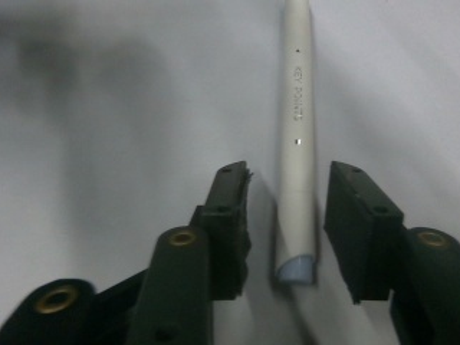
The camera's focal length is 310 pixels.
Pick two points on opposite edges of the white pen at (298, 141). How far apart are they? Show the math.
Actual size ≈ 1.3 cm
Edge pixels: (281, 141), (314, 142)
Size in pixels = √((314 − 281)² + (142 − 141)²) = 33 px
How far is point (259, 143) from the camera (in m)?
0.13
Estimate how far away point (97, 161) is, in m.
0.12
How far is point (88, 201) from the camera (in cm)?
11.5
